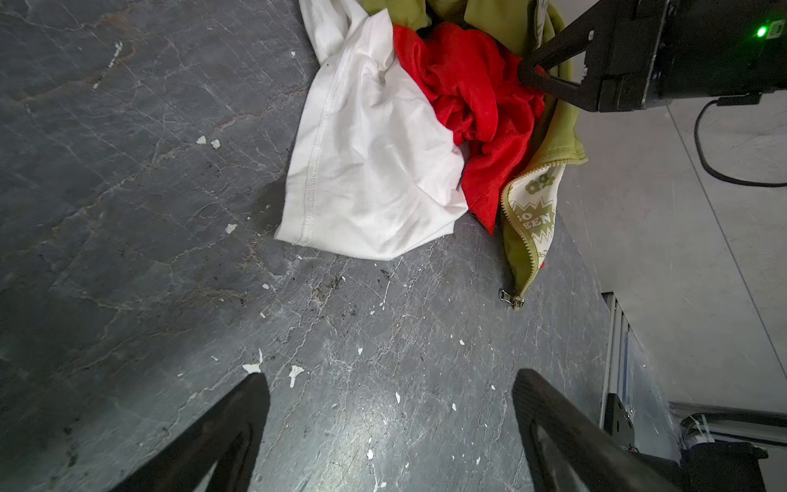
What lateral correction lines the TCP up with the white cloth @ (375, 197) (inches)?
Left 0.4 in.
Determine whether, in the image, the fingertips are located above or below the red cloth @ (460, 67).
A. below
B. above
A
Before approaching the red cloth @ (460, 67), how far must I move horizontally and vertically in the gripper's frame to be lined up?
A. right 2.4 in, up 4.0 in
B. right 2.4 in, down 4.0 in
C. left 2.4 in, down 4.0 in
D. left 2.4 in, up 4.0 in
A
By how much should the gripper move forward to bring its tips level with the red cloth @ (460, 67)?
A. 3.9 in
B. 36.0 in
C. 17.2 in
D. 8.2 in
D
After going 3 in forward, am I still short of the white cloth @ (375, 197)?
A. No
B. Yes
B
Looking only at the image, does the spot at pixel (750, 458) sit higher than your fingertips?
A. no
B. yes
A
